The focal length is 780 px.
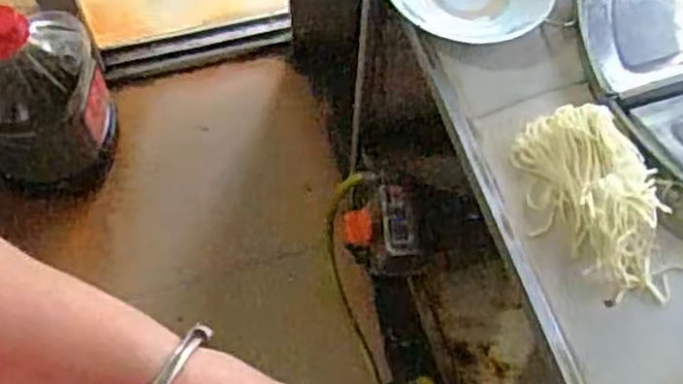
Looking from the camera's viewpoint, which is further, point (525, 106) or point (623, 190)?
point (525, 106)

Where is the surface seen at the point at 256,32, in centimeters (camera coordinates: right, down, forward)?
(-16.4, -30.9, 149.9)

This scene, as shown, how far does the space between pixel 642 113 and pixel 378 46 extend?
341 mm

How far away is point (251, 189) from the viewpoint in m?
1.383

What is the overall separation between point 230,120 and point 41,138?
13.00 inches

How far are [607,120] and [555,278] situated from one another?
13.5cm

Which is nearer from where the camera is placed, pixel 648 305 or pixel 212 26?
pixel 648 305

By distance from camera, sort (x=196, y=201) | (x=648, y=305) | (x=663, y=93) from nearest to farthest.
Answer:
(x=648, y=305) < (x=663, y=93) < (x=196, y=201)

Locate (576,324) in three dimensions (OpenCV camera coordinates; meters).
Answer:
(0.174, 0.097, 0.577)

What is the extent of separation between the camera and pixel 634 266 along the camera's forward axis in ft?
1.898

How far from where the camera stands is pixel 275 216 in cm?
134.8

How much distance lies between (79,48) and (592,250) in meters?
0.883

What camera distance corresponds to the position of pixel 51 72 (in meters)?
1.194

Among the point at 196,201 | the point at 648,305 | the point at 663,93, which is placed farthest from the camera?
the point at 196,201

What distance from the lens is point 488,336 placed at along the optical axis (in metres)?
0.943

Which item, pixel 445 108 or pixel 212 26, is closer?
pixel 445 108

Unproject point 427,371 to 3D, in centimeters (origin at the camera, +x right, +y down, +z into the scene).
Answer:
(10.5, 21.7, 95.9)

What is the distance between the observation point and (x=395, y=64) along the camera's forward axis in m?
0.913

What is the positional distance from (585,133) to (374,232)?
0.408 meters

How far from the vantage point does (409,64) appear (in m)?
0.912

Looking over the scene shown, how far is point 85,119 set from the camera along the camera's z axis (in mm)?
1253

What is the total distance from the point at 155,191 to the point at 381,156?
0.525 meters

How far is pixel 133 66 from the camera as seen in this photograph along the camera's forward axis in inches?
58.52
